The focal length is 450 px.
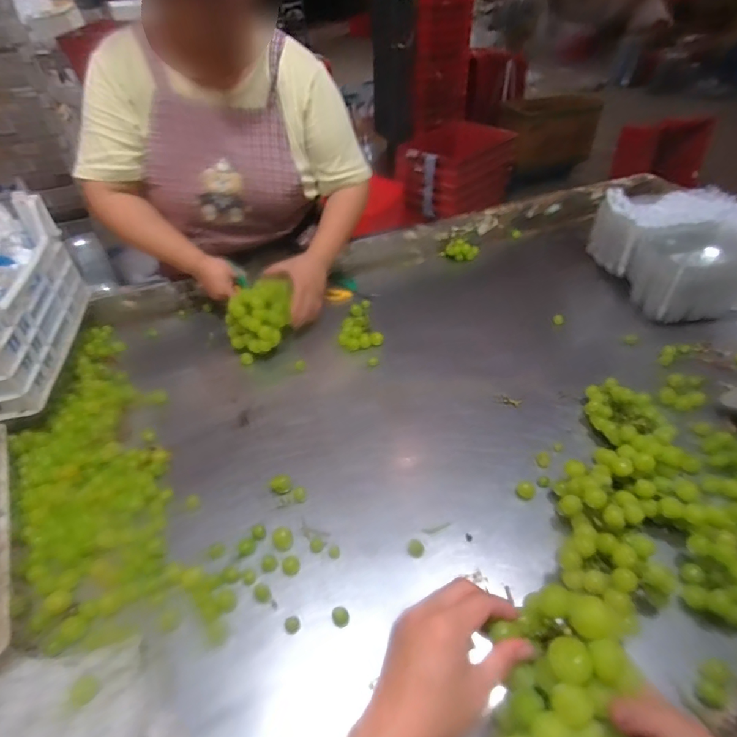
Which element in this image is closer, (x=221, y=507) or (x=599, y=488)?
(x=599, y=488)

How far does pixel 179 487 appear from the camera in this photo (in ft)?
2.262

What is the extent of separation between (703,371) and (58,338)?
47.01 inches

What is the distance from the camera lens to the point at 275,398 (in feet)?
2.831

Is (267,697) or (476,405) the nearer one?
(267,697)

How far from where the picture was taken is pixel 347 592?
1.989 ft

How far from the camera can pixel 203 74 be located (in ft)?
2.755

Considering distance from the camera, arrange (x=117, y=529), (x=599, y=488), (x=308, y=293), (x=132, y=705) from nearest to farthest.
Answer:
(x=132, y=705)
(x=599, y=488)
(x=117, y=529)
(x=308, y=293)

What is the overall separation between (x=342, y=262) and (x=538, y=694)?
1.061 m

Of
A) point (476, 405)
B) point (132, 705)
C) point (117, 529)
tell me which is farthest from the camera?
point (476, 405)

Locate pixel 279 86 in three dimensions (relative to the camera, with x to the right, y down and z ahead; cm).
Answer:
(-18.0, -57.0, 91.1)

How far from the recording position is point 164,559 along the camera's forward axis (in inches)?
24.23

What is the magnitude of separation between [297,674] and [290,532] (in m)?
0.173

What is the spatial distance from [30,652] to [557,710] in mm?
587

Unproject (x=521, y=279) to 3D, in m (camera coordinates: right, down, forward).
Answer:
(0.382, -0.223, 1.131)

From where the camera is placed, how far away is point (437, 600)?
32.4 centimetres

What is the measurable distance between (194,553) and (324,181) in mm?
825

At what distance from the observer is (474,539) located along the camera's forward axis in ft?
2.093

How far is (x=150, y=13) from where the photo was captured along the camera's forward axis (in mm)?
756

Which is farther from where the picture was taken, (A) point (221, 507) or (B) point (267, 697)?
(A) point (221, 507)

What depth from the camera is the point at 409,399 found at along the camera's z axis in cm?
83.6

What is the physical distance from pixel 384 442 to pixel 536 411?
10.88 inches

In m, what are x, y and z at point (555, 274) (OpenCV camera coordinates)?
(0.477, -0.239, 1.150)
